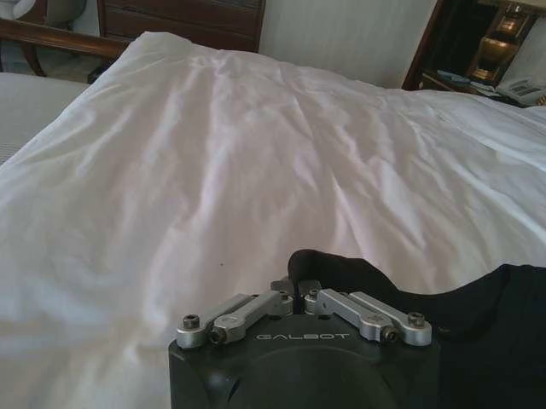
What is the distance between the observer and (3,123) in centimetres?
81.1

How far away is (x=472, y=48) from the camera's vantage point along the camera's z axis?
2959 millimetres

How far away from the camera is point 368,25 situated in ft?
9.876

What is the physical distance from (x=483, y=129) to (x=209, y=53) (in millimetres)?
910

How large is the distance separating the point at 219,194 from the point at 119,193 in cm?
12.3

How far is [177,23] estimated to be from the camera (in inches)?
94.05

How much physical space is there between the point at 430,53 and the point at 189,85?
301.6 cm

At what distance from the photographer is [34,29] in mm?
1087

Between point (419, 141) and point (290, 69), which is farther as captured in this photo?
point (290, 69)

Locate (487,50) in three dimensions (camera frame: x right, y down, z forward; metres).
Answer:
(1.277, -0.951, 1.999)

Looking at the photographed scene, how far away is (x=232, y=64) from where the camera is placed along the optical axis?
1045mm

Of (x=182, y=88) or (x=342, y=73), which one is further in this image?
(x=342, y=73)

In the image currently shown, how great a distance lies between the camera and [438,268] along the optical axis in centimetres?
44.0

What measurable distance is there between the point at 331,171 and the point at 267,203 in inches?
6.77

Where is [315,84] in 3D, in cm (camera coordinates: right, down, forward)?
(13.2, -40.5, 109.3)

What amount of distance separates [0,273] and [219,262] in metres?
0.189

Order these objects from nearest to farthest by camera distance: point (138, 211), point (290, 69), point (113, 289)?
1. point (113, 289)
2. point (138, 211)
3. point (290, 69)

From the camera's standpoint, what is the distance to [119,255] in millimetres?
339

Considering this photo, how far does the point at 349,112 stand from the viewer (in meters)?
0.922

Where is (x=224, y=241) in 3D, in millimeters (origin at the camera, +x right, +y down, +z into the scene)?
(-57, 38, 388)

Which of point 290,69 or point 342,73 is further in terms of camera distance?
point 342,73

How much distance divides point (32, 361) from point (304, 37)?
10.648ft

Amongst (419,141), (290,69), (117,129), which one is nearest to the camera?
(117,129)
